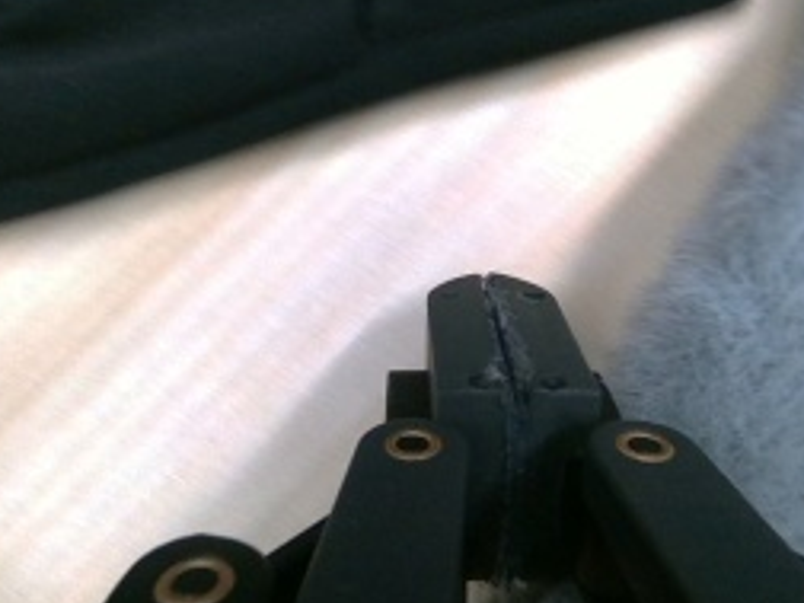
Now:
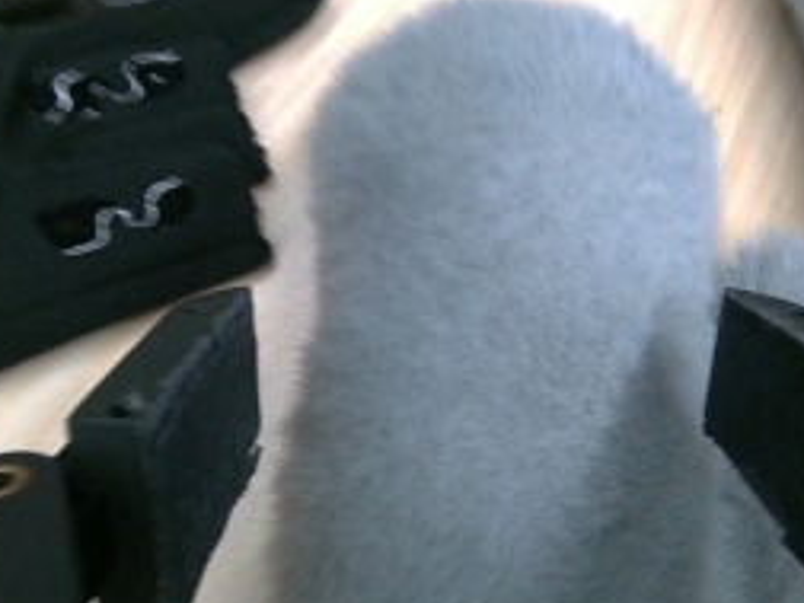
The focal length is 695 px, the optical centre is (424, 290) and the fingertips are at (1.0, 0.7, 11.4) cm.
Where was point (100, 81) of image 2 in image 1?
out of view
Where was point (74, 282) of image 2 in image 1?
out of view
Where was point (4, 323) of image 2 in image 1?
[465, 25]
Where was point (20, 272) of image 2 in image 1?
out of view
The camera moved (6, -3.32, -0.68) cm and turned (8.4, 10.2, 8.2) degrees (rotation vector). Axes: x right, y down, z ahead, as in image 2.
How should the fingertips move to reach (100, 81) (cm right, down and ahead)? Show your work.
Same point in image 1: out of view, so can't triangulate
Depth ≈ 15.1 cm
Right of the camera = (x − centre x) × depth / focal length = (100 − 424) × 15.1 / 695 = -7.0 cm
Down from the camera = (y − centre y) × depth / focal length = (81 − 290) × 15.1 / 695 = -4.5 cm
Offset = (right, down, depth) − fingertips = (-7.0, -4.5, 15.1) − (1.0, 0.7, 11.4) = (-8.0, -5.2, 3.7) cm
If I closed now, would that point be between the fingertips? no
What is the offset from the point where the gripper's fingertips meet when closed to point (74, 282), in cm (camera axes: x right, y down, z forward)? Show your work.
Same point in image 1: out of view, so can't triangulate
Depth ≈ 13.5 cm
Right of the camera = (x − centre x) × depth / focal length = (74 − 424) × 13.5 / 695 = -6.8 cm
Down from the camera = (y − centre y) × depth / focal length = (282 − 290) × 13.5 / 695 = -0.2 cm
Offset = (right, down, depth) − fingertips = (-6.8, -0.2, 13.5) − (1.0, 0.7, 11.4) = (-7.8, -0.9, 2.1) cm
If I closed now, would that point be between the fingertips? no
